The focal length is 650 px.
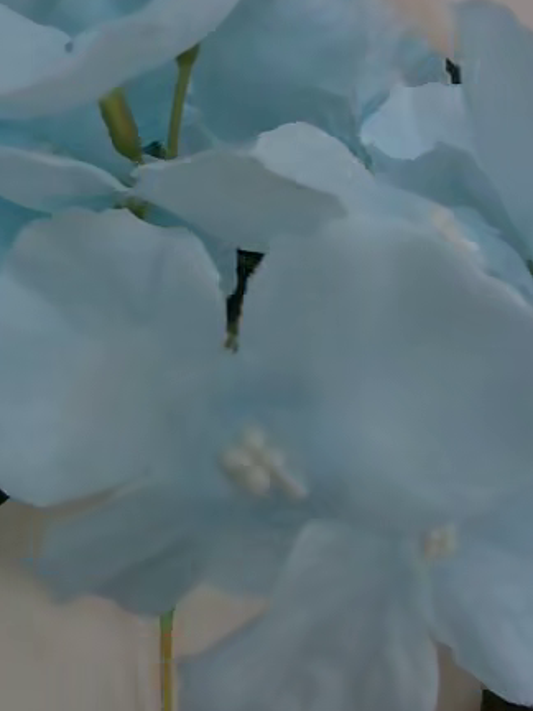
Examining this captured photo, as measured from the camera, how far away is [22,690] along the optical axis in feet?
0.545

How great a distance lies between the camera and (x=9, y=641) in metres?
0.162

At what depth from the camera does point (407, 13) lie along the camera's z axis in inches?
6.11

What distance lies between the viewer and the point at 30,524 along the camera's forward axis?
0.157 metres

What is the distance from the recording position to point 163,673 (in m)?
0.175

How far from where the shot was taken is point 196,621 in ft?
0.573

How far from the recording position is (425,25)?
0.515 feet
